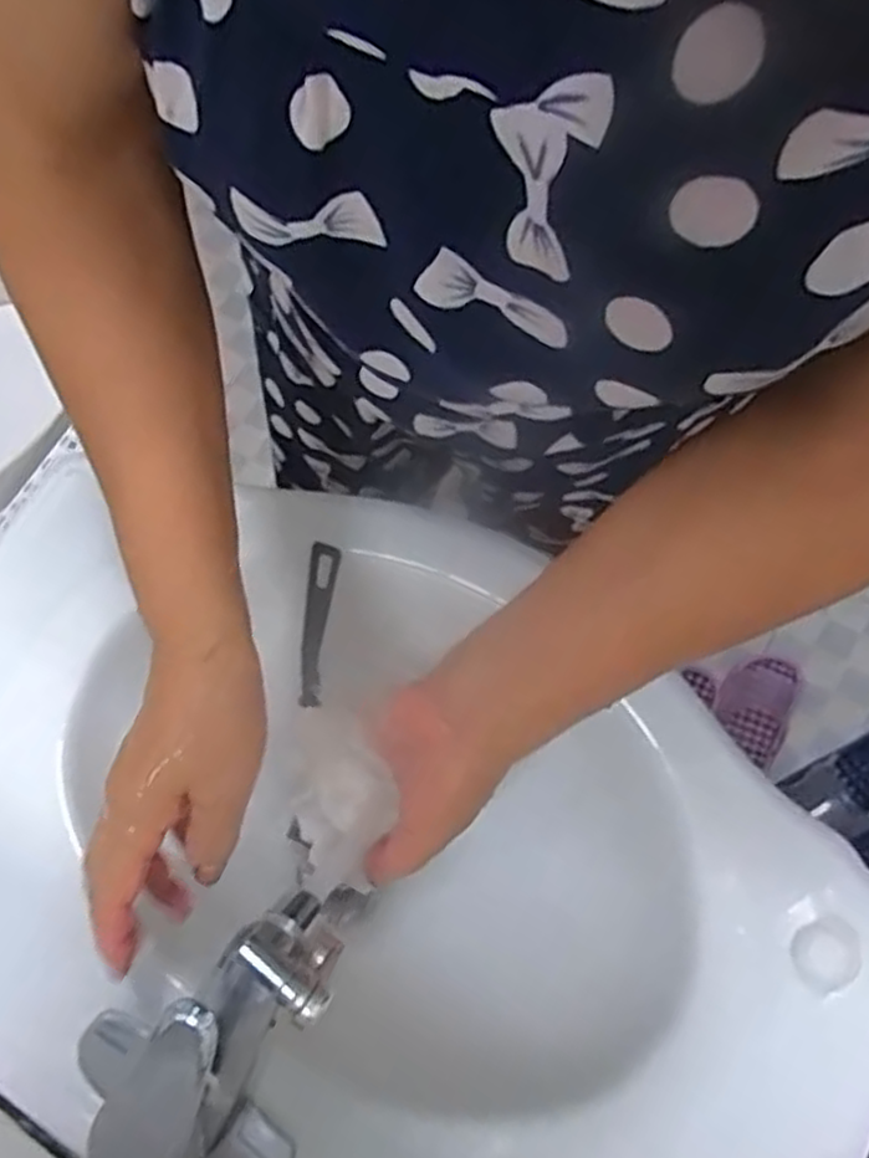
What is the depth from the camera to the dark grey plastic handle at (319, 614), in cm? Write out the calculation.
Opposite edges: (327, 543), (304, 707)
True size across the line of sight: about 10.3 cm
Size in pixels = sqrt((327 - 304)^2 + (707 - 543)^2) = 166 px
Focal length: about 850 px
Distance = focal length * true size / size in pixels = 850 * 10.3 / 166 = 52.7 cm
